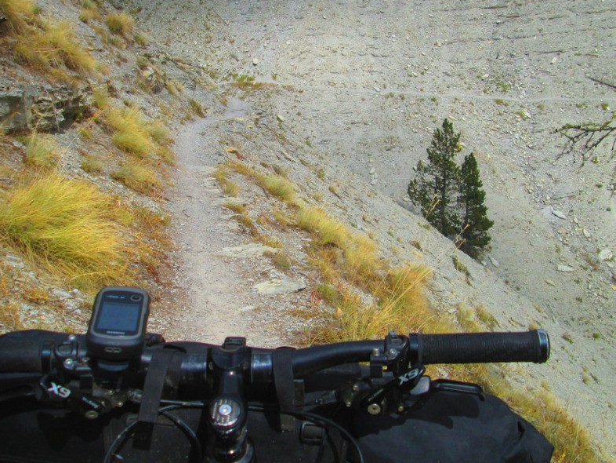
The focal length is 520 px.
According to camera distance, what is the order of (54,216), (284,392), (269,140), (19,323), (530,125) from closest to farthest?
(284,392)
(19,323)
(54,216)
(269,140)
(530,125)

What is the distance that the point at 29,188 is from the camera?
5.51m

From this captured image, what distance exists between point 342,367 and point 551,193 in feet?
105

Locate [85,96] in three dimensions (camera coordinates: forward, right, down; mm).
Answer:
(9573, -4132, -2492)

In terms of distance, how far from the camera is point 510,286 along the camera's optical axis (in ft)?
75.0

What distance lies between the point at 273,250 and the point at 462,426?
6.22 metres

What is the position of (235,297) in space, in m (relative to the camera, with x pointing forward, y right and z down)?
(6.41, -0.89, 0.81)

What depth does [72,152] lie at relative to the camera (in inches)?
318

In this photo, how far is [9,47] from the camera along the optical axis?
8840mm

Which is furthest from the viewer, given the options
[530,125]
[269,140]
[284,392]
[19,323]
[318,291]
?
[530,125]

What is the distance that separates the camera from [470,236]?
26185mm

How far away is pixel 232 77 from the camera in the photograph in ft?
126

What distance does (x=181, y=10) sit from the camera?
142 feet

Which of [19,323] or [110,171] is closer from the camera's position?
[19,323]

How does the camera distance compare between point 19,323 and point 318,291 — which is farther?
point 318,291

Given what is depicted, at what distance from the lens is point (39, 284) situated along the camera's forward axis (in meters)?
4.68

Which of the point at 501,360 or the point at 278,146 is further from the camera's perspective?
the point at 278,146

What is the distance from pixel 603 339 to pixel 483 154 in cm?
1420

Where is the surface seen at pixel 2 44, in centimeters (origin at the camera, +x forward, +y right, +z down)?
(868, -515, -315)

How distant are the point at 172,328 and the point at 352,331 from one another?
6.40ft

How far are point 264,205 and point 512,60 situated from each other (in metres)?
33.2

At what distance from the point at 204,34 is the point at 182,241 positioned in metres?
38.1

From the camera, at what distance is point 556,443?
6.56m
